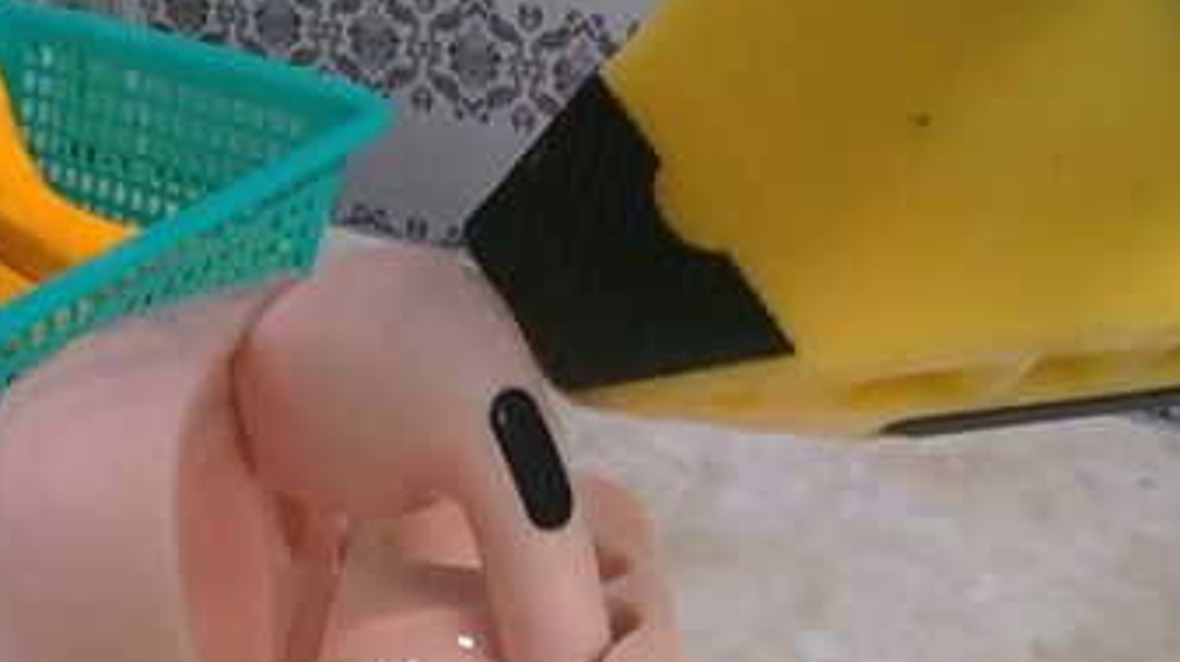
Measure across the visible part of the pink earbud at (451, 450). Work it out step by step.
Real size ≈ 2.3 cm
Edge pixels: (280, 295), (600, 584)
Size in the image = √((600 − 280)² + (584 − 295)²) = 431 px
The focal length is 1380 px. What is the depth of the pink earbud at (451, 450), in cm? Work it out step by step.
Distance = focal length × real size ÷ size in the image = 1380 × 2.3 ÷ 431 = 7.4 cm
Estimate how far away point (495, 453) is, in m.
0.072
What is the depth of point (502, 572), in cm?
7.2
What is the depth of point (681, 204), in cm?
9.3
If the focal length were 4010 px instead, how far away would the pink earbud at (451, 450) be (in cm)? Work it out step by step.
Distance = focal length × real size ÷ size in the image = 4010 × 2.3 ÷ 431 = 21.4 cm
